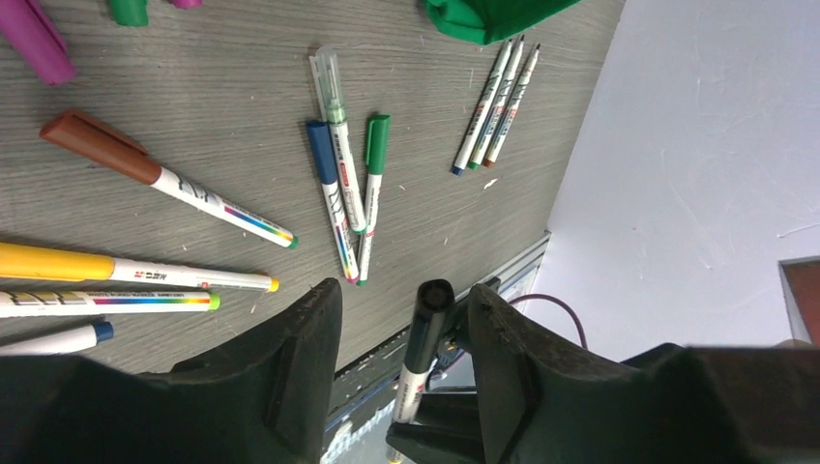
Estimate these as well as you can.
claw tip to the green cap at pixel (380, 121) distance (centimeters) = 16
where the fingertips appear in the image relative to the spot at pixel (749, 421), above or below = above
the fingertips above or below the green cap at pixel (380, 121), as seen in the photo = below
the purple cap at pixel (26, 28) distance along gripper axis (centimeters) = 5
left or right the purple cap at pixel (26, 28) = left
